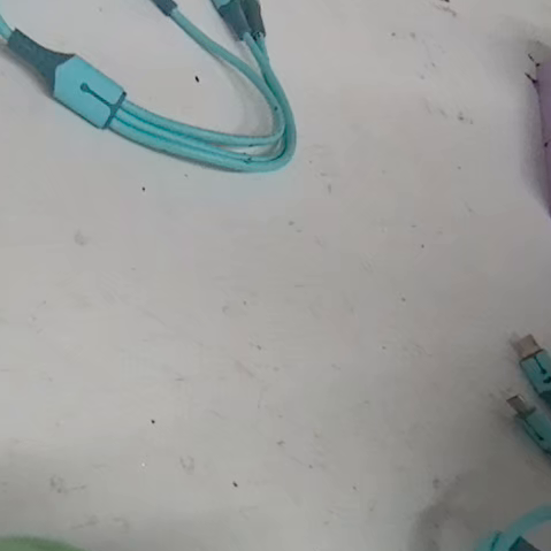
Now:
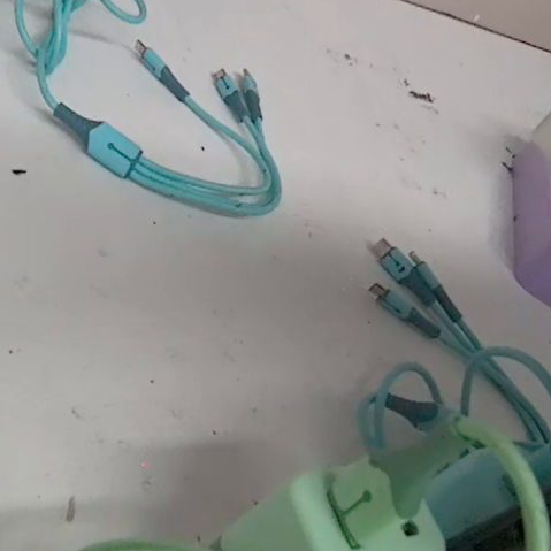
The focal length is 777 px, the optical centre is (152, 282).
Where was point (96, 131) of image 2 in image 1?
[64, 68]
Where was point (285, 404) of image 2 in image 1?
[317, 428]
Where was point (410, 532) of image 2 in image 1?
moved
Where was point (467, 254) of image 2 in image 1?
[500, 195]
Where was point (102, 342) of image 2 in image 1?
[87, 371]
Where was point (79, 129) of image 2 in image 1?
[42, 64]
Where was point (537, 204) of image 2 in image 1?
out of view
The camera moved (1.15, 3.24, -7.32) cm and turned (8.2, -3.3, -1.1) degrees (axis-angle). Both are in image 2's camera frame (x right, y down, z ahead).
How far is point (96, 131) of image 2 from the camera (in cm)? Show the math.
Match in image 1: (64, 68)
Lens distortion: small, but non-square pixels can throw off triangulation
Estimated depth ≈ 33.6 cm
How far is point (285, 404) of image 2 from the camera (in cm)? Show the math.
Match in image 1: (317, 428)
Lens distortion: small, but non-square pixels can throw off triangulation
Estimated depth ≈ 30.0 cm
